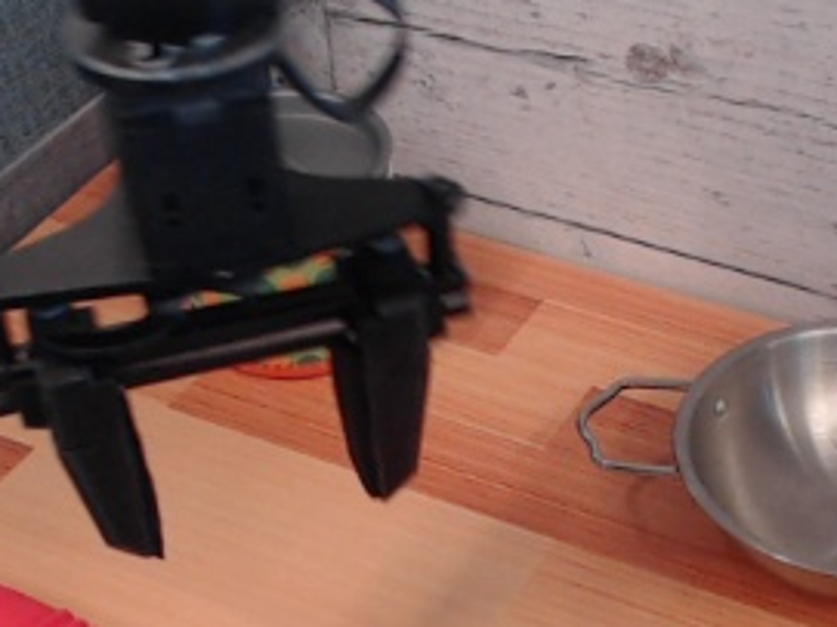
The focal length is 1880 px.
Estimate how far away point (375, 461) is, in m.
0.405
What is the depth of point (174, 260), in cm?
36.2
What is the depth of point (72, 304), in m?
0.376
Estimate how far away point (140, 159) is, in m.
0.347
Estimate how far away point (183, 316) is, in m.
0.385
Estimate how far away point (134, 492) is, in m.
0.390
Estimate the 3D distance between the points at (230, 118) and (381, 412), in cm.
7.4
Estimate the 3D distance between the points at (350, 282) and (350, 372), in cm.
2.4
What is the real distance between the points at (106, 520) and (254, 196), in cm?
7.9
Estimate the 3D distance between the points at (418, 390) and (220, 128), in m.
0.073
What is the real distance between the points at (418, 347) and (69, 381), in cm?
7.1
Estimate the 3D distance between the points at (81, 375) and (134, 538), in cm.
4.4
